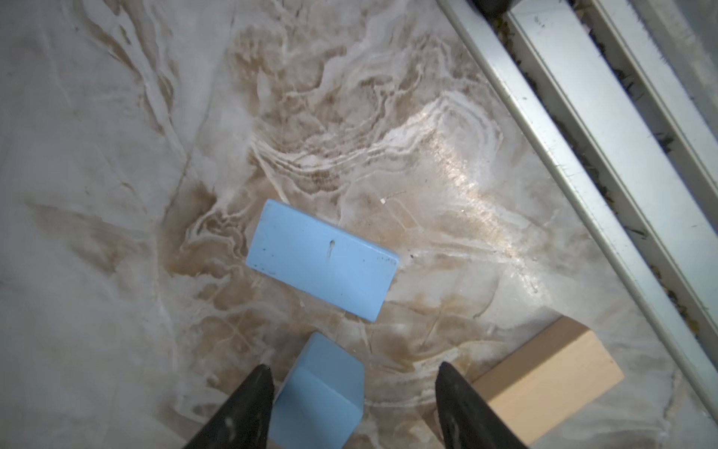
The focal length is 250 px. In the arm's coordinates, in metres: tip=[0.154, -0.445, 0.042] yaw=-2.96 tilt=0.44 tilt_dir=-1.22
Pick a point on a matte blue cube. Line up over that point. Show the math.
Matte blue cube: at (318, 391)
Going straight down, the gripper lands at: (359, 340)
Gap right in the image ≈ -0.013 m
Gap up in the image ≈ -0.005 m
Image right, in the arm's axes = (cos(yaw), sin(yaw)) = (cos(-2.96), sin(-2.96)) = (-0.984, -0.181)
Image up, in the arm's axes = (-sin(yaw), cos(yaw)) = (0.181, -0.984)
Move = gap right × image right + gap up × image up = -0.013 × (-0.984, -0.181) + (-0.005) × (0.181, -0.984) = (0.012, 0.007) m
Goal = tip + move = (0.154, -0.445) + (0.012, 0.007) = (0.166, -0.438) m
Length of the move = √(0.012² + 0.007²) = 0.014 m
Lined up already (within 0.02 m)? 0.014 < 0.02, so yes
